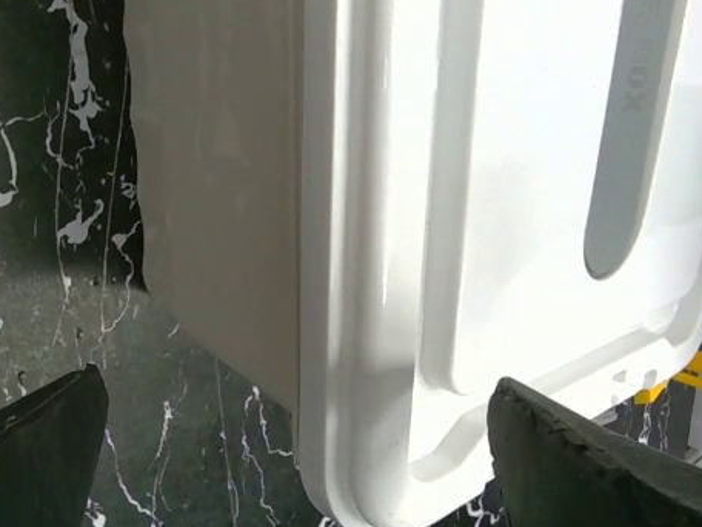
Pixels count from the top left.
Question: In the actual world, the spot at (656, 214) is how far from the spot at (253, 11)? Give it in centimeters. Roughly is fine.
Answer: approximately 15 cm

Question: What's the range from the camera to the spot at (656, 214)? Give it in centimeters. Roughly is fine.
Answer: approximately 23 cm

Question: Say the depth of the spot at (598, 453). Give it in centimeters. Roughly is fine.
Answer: approximately 10 cm

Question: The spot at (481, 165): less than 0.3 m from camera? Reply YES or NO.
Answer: YES

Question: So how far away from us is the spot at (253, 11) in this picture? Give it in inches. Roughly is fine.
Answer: approximately 7 in

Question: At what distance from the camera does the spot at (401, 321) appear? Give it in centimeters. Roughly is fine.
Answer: approximately 15 cm

